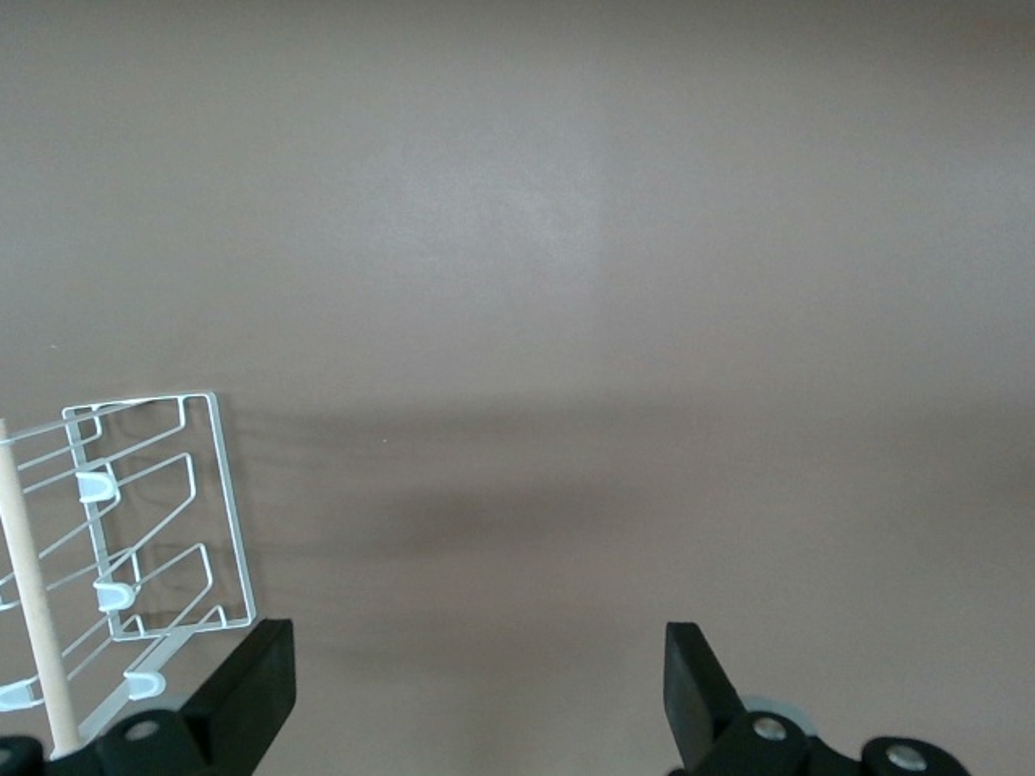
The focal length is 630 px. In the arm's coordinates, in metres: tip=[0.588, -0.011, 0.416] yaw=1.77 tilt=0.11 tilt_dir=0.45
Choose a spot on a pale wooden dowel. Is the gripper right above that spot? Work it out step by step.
Pale wooden dowel: at (12, 500)
Where the gripper would land: (499, 376)
Error right in the image ≈ -0.318 m
Error up in the image ≈ -0.046 m
Image right, in the arm's axes = (cos(yaw), sin(yaw)) = (cos(1.77), sin(1.77)) = (-0.198, 0.980)
Image up, in the arm's axes = (-sin(yaw), cos(yaw)) = (-0.980, -0.198)
Move = error right × image right + error up × image up = -0.318 × (-0.198, 0.980) + (-0.046) × (-0.980, -0.198) = (0.108, -0.303) m
New position = tip + move = (0.588, -0.011) + (0.108, -0.303) = (0.696, -0.314) m
Distance to move = √(0.108² + (-0.303)²) = 0.322 m
Lined up (within 0.02 m)? 0.322 ≥ 0.02, so no
